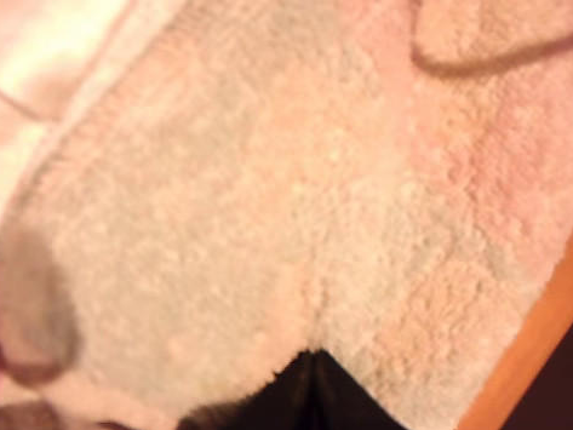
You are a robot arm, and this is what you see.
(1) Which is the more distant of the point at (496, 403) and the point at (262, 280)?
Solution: the point at (496, 403)
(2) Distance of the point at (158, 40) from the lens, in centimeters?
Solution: 10.6cm
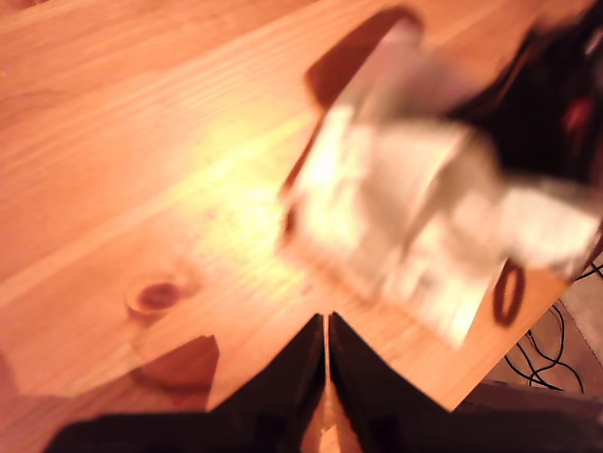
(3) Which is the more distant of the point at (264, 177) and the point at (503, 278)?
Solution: the point at (503, 278)
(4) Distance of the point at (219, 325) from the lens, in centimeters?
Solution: 20.2cm
